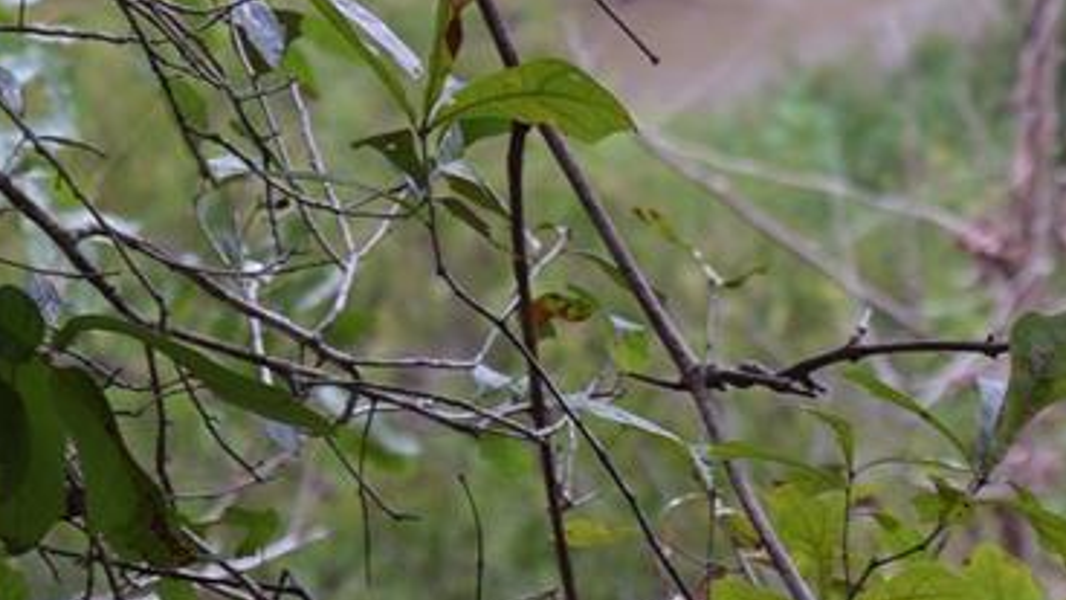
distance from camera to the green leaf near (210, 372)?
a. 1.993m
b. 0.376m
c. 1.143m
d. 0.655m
c. 1.143m
